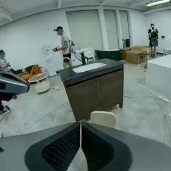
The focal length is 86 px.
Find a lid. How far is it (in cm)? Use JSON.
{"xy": [103, 119], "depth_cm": 57.6}
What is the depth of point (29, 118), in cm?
144.0
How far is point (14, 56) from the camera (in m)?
3.185
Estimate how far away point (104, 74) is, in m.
0.989
